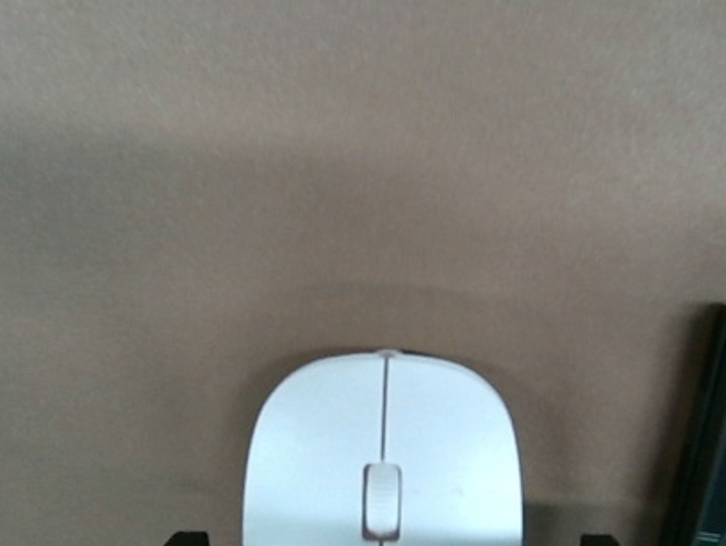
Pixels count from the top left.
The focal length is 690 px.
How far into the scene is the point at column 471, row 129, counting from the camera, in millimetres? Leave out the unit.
133
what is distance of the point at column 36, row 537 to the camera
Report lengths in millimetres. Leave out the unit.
158
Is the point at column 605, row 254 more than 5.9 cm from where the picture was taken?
Yes.
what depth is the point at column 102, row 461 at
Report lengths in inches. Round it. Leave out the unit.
6
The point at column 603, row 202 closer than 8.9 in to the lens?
Yes.
